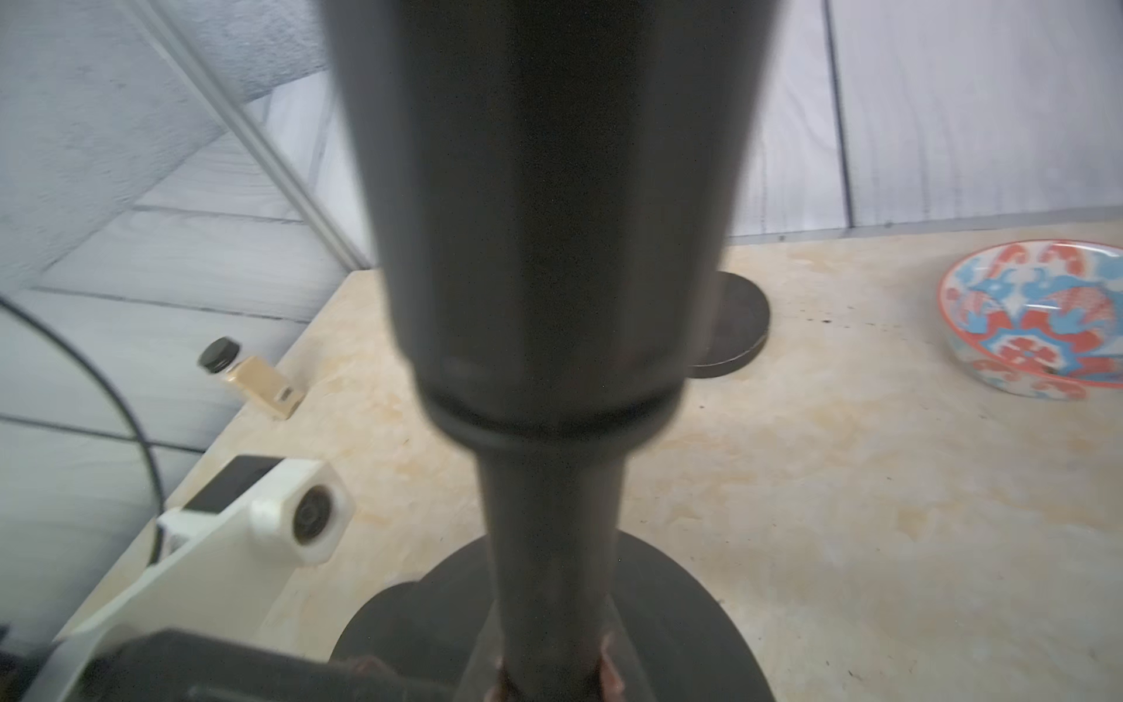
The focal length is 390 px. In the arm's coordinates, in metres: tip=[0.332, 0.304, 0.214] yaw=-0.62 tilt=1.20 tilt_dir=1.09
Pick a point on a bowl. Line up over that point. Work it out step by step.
Bowl: pixel (1008, 315)
Where the gripper would land: (666, 682)
Offset right in the image ~ 0.283 m
Offset up in the image ~ 0.199 m
Image right, in the arm's axes = (cos(yaw), sin(yaw)) = (cos(-0.62), sin(-0.62)) = (0.814, -0.581)
Image up, in the arm's axes = (-sin(yaw), cos(yaw)) = (0.581, 0.814)
Move = offset right * image right + offset up * image up = 0.283 * (0.814, -0.581) + 0.199 * (0.581, 0.814) = (0.346, -0.002) m
Goal = tip + move = (0.332, 0.304) + (0.346, -0.002) = (0.678, 0.302) m
Length of the move = sqrt(0.346**2 + (-0.002)**2) = 0.346 m
Lined up to begin with (within 0.02 m)? 0.346 >= 0.02, so no
